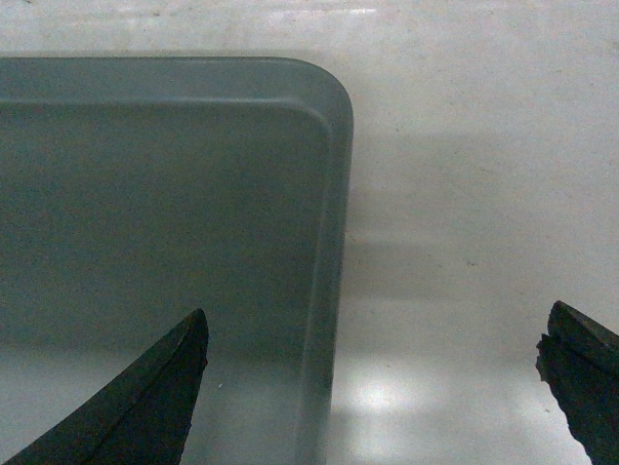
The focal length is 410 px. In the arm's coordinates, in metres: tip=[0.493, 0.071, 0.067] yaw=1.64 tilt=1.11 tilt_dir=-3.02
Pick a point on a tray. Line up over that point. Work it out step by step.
Tray: pixel (171, 187)
Where the gripper would land: (374, 343)
Error right in the picture: about -0.074 m
Error up in the picture: about 0.059 m
Picture right, in the arm's axes = (cos(yaw), sin(yaw)) = (cos(1.64), sin(1.64)) = (-0.069, 0.998)
Picture up, in the arm's axes = (-sin(yaw), cos(yaw)) = (-0.998, -0.069)
Move = error right * picture right + error up * picture up = -0.074 * (-0.069, 0.998) + 0.059 * (-0.998, -0.069) = (-0.054, -0.078) m
Target = tip + move = (0.493, 0.071) + (-0.054, -0.078) = (0.439, -0.007) m
Length of the move = sqrt((-0.054)^2 + (-0.078)^2) = 0.095 m
Lined up to begin with (within 0.02 m)? 0.095 >= 0.02, so no
